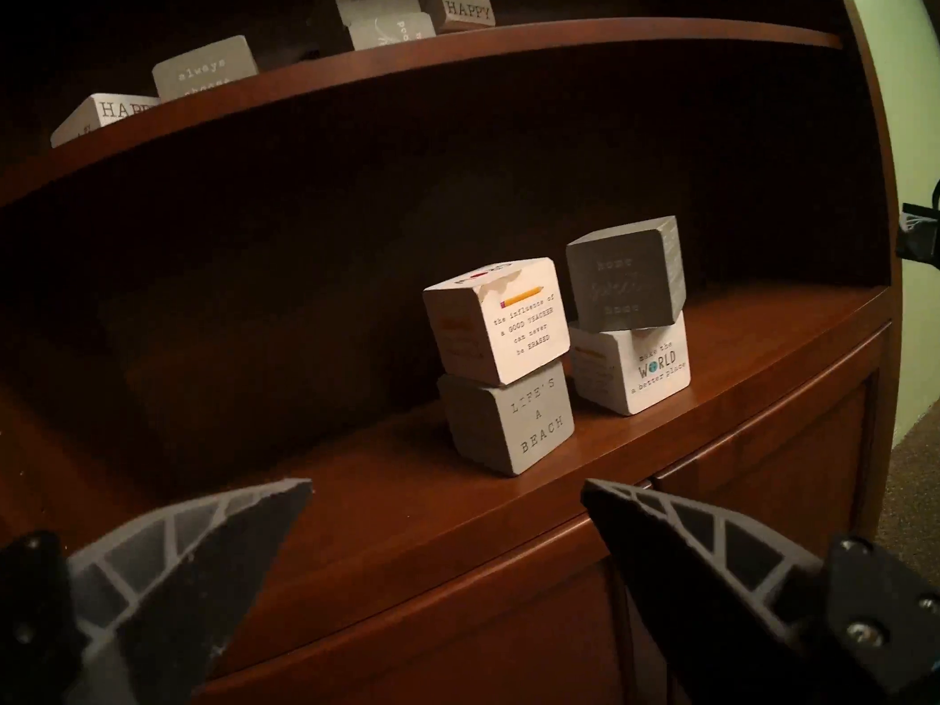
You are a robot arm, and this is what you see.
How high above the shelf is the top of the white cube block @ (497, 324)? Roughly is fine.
Its top is 148 mm up.
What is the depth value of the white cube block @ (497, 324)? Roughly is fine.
That's 300 mm.
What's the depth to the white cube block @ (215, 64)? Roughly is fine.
The camera is 286 mm from the white cube block @ (215, 64).
